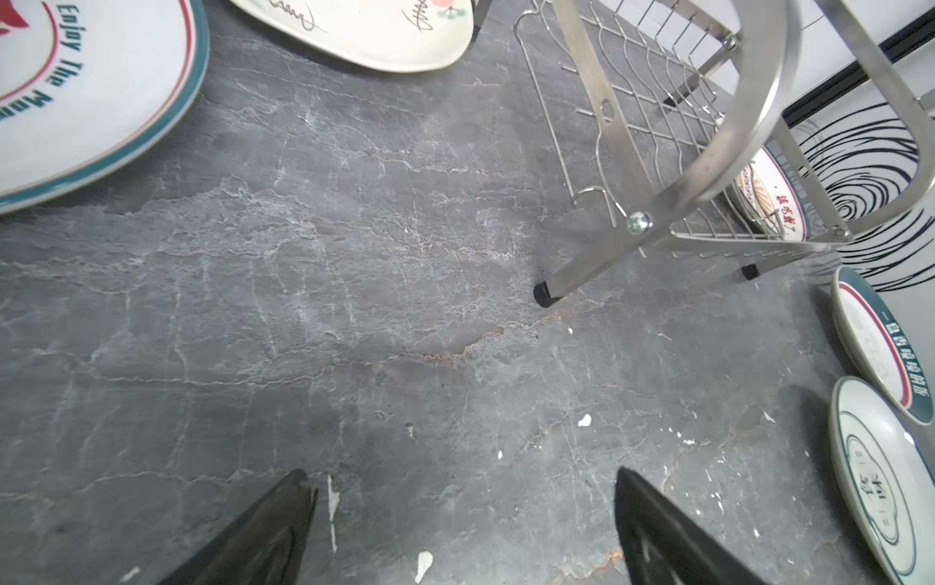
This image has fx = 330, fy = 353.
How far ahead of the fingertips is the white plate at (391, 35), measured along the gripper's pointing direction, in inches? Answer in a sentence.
The forward offset of the white plate at (391, 35) from the gripper's fingertips along the tool axis is 8.7 inches.
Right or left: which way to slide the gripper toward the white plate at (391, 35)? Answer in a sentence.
To grasp the white plate at (391, 35), the jaws have to slide left.
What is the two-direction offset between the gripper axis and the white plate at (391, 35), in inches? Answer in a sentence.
The sideways and vertical offset from the gripper's axis to the white plate at (391, 35) is 1.9 inches left and 5.4 inches up.
